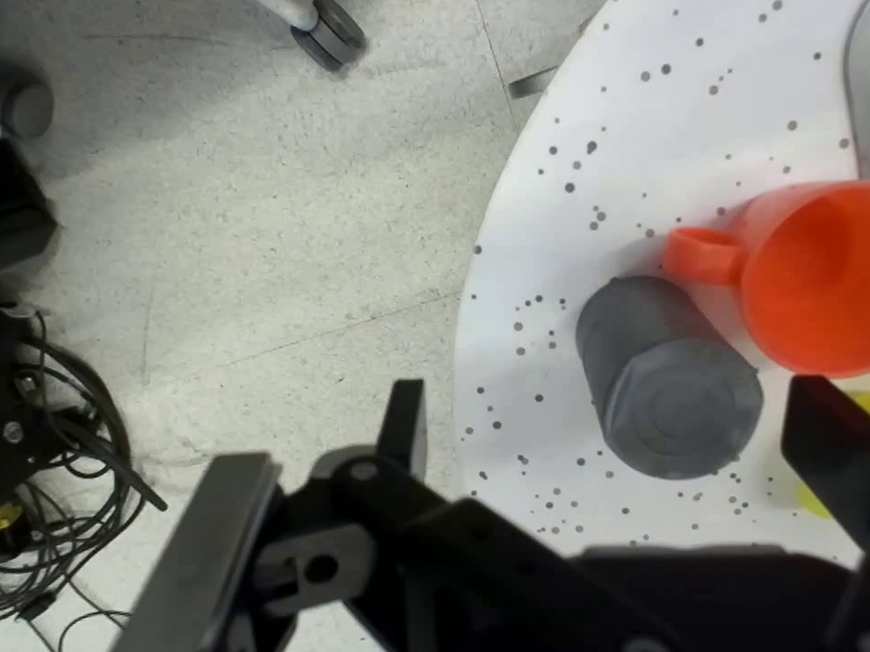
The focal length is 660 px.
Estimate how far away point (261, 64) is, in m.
0.742
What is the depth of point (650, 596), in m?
0.087
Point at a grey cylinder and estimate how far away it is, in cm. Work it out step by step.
Pixel: (675, 390)
Edge pixels: (603, 432), (715, 330)
Apparent size = √((715 - 603)² + (432 - 330)²) = 151 px
Physical size ≈ 4.0 cm
Distance from the camera = focal length · physical size / apparent size = 660 · 4.0 / 151 = 17.5 cm
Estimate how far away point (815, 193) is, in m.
0.172
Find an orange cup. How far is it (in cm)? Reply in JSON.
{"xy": [833, 254], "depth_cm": 20.5}
